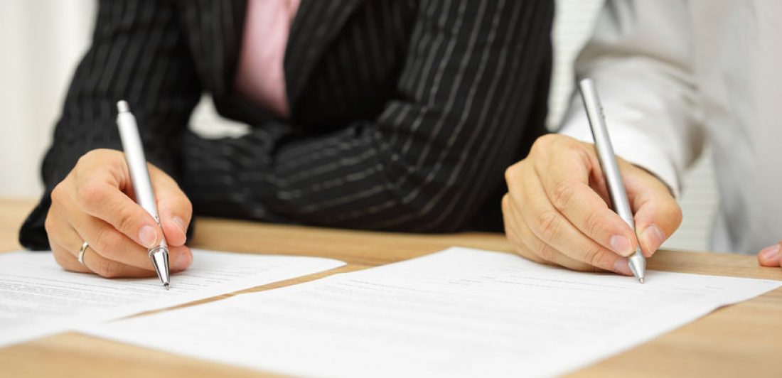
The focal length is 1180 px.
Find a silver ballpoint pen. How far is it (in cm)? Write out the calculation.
Pixel: (610, 170)
Edge pixels: (585, 79), (643, 282)
Apparent span = sqrt((643 - 585)^2 + (282 - 79)^2) = 211 px
True span: about 12.3 cm
Depth = focal length * true span / apparent span = 1180 * 12.3 / 211 = 68.8 cm
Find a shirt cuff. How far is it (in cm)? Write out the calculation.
Pixel: (630, 149)
Edge pixels: (570, 118), (679, 179)
Apparent span = sqrt((679 - 570)^2 + (179 - 118)^2) = 125 px
True span: about 8.5 cm
Depth = focal length * true span / apparent span = 1180 * 8.5 / 125 = 80.2 cm
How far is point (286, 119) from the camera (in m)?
0.993
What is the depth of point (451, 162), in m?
0.861
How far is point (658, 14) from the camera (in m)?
0.886
